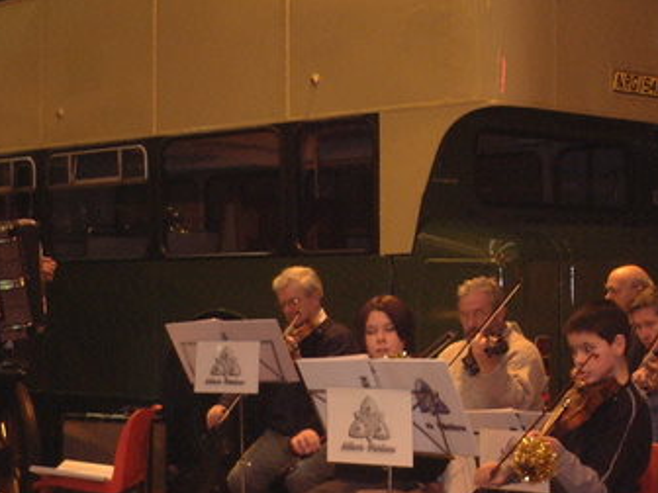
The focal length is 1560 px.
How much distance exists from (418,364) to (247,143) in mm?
4686

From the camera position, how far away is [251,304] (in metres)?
9.83

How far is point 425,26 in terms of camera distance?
864 cm

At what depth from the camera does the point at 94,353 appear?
36.8 feet

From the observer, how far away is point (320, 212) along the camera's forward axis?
9.38 metres

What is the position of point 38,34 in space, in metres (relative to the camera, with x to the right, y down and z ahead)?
(-2.04, -1.49, 11.26)

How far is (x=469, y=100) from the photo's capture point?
8.42 metres

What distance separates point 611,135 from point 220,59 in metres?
2.48

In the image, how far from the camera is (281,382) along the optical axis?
7504 millimetres

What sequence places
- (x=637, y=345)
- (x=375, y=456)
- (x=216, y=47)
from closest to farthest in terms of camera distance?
(x=375, y=456) → (x=637, y=345) → (x=216, y=47)

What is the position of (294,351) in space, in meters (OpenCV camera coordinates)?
(-0.17, 0.52, 7.69)

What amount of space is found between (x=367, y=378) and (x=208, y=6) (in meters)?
5.00

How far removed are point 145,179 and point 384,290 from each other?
2.28 metres

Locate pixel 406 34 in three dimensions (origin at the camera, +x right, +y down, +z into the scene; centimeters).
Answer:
(43, -118, 874)

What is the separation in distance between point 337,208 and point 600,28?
1862mm

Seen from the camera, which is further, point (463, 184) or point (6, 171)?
point (6, 171)

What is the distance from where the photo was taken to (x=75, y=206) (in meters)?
11.2

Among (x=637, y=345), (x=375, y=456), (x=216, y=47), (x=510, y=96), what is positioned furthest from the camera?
(x=216, y=47)

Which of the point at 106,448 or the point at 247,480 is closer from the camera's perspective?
the point at 247,480

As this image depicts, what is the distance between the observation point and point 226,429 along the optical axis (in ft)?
28.6

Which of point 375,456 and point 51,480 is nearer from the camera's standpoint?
point 375,456

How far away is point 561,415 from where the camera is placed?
563 centimetres

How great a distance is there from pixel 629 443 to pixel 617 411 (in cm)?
12
